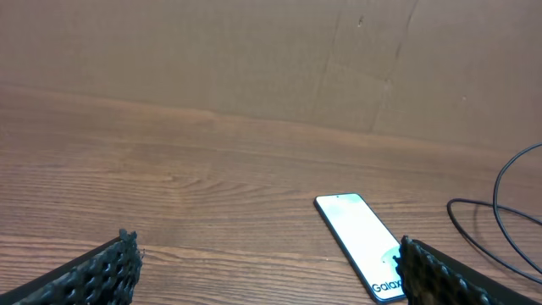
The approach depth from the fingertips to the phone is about eighteen centimetres.
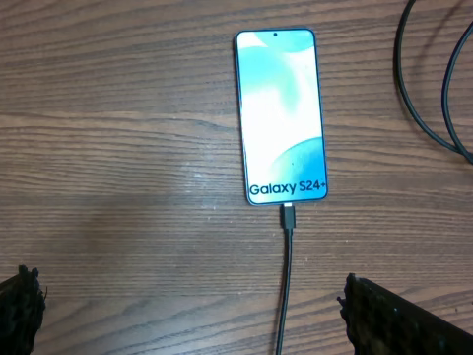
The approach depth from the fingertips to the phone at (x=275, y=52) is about twenty-four centimetres.
